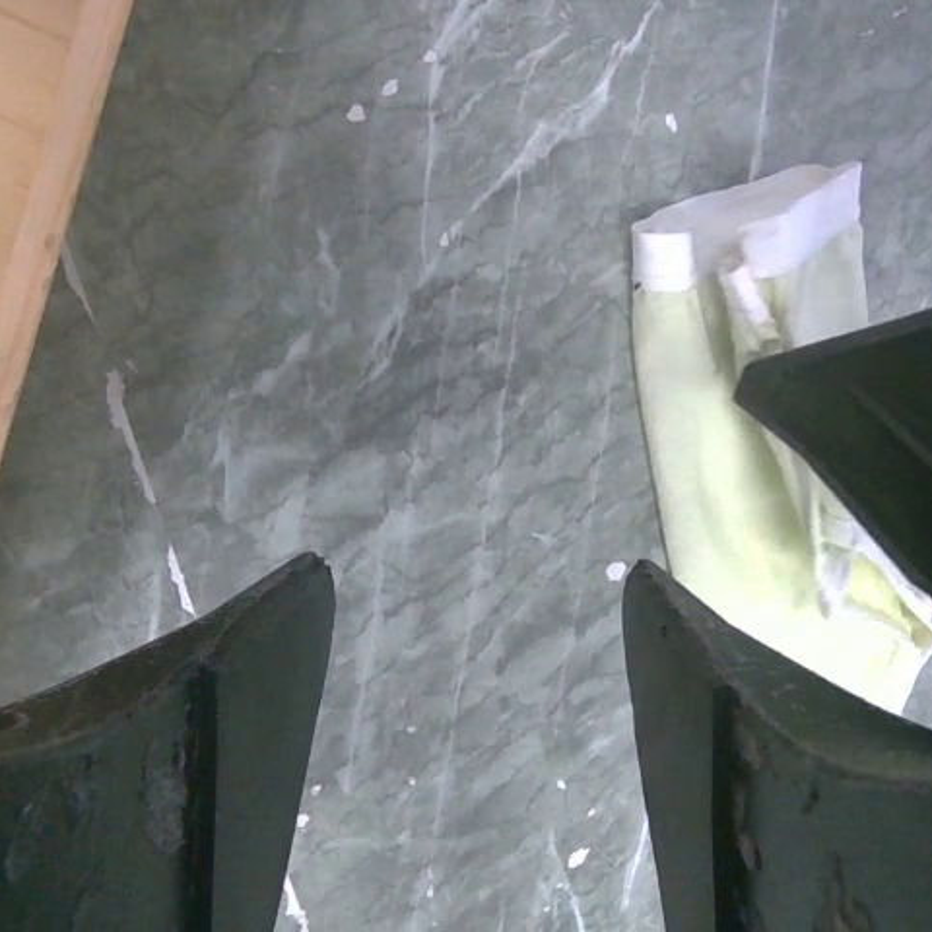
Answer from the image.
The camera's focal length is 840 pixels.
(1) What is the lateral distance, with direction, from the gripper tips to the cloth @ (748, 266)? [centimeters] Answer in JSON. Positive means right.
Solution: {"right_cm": 7.4}
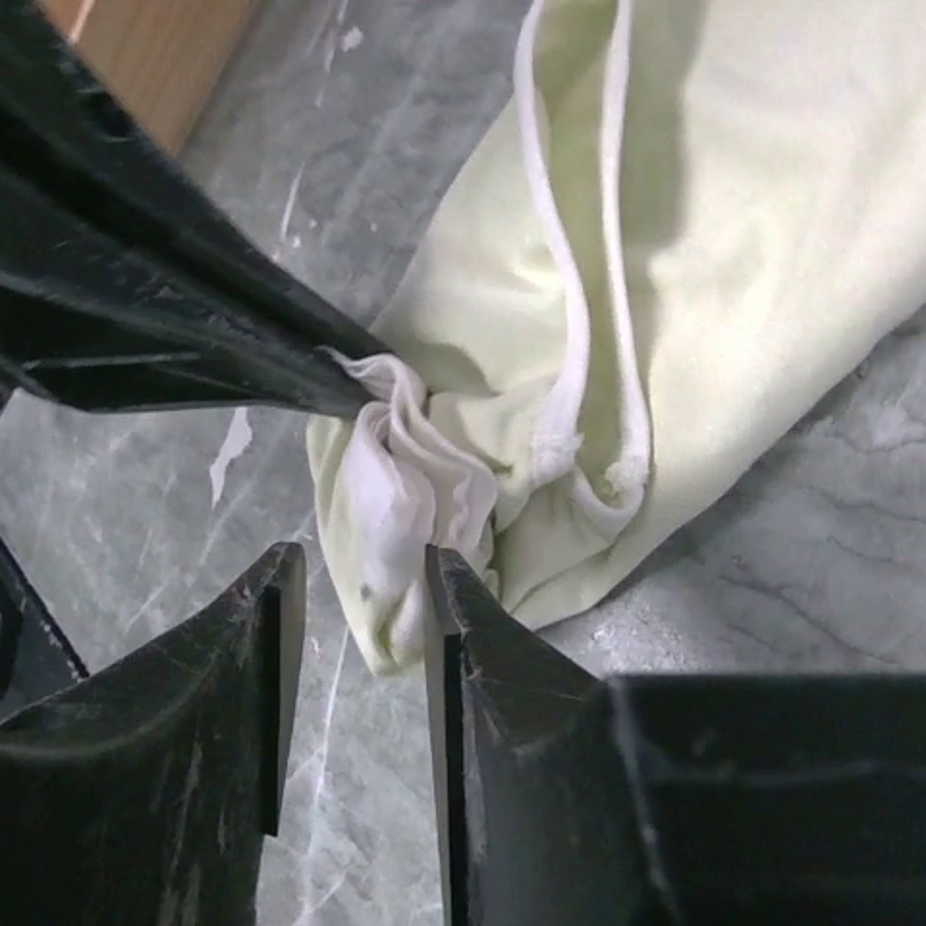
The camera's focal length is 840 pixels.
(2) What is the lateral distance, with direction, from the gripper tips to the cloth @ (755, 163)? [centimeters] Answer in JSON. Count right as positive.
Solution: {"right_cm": 6.7}
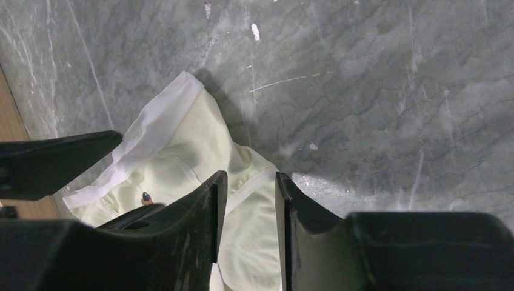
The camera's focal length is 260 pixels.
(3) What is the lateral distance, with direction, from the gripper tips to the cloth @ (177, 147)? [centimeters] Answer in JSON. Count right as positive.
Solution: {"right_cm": -5.3}
